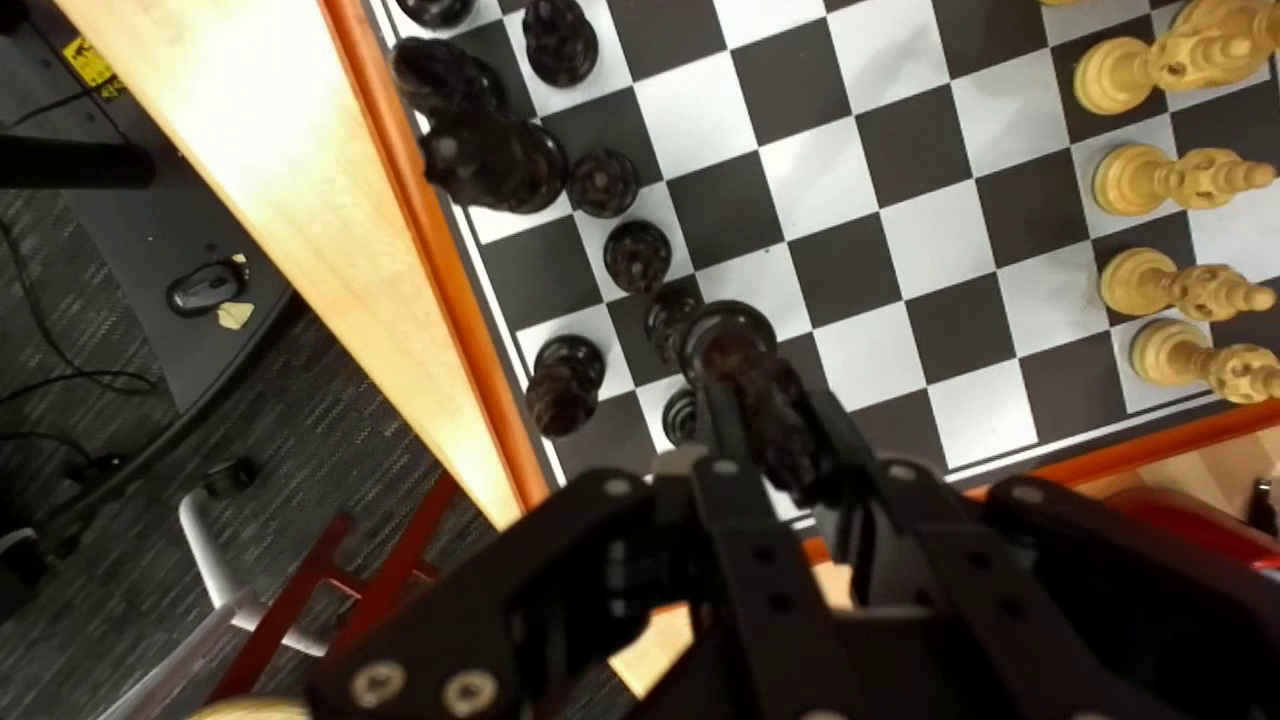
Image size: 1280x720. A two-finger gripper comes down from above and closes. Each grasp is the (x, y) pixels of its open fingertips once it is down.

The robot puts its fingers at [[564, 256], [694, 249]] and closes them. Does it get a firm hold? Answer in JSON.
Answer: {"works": false, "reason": "blocked"}

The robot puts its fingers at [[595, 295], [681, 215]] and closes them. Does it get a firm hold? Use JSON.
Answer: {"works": true}

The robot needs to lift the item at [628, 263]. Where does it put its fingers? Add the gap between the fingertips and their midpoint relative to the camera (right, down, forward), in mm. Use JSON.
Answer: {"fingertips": [[591, 262], [687, 255]], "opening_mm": 36, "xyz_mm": [0, -39, 279]}

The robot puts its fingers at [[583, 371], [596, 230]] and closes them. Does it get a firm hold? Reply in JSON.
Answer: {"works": false, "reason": "finger_hits_object"}

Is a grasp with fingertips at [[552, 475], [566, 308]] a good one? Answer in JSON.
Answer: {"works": true}

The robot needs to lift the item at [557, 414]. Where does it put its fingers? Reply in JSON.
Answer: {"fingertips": [[544, 472], [582, 309]]}

